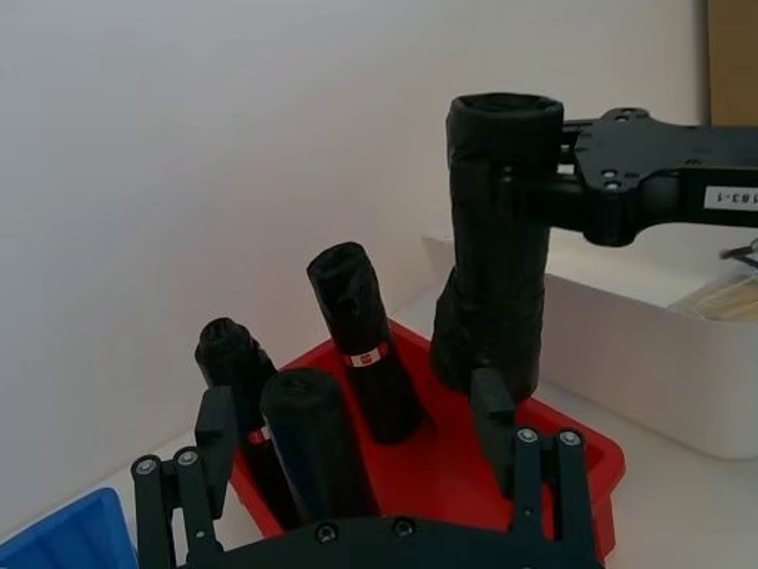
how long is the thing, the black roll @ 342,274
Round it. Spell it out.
Sixteen centimetres
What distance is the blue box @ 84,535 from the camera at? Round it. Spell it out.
Thirty-nine centimetres
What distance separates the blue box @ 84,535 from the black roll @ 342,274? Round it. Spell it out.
Twenty-five centimetres
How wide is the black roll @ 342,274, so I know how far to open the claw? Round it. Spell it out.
Four centimetres
